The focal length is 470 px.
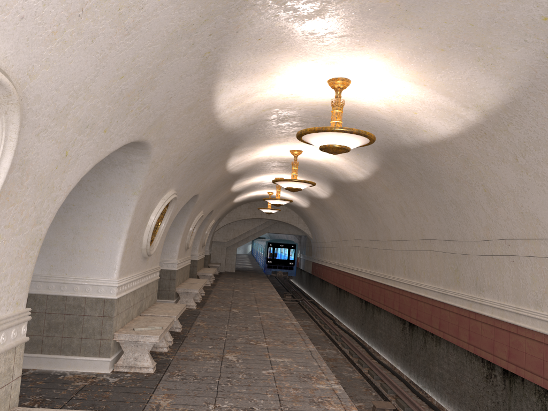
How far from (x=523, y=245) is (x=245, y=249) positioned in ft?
187

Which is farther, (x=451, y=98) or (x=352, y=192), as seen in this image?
(x=352, y=192)

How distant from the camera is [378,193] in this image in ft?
36.8

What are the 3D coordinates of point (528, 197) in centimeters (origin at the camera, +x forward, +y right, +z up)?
(596, 319, 10)

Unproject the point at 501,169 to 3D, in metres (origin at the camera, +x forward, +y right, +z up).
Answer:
(6.16, 2.95, 0.46)

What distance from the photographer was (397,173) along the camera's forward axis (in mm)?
9210

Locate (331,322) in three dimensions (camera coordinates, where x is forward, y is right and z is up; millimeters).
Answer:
(18091, 2193, -4478)

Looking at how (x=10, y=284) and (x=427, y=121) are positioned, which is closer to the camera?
(x=10, y=284)

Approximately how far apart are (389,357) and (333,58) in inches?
364

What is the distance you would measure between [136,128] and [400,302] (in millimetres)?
8875

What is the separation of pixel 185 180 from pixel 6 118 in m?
6.05

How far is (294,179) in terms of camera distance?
10.4m

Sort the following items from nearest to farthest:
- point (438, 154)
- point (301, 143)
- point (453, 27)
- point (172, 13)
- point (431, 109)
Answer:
point (172, 13), point (453, 27), point (431, 109), point (438, 154), point (301, 143)

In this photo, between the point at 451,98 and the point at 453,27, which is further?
the point at 451,98

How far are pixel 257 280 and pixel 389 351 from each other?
10.8m

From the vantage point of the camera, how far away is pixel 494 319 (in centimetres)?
729

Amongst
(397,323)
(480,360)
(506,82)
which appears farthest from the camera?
(397,323)

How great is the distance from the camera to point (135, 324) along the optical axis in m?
7.11

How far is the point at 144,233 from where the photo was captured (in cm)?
753

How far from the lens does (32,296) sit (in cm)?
630

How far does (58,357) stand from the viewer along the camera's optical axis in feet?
20.5

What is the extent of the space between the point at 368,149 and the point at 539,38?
200 inches

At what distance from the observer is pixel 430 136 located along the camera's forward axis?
274 inches
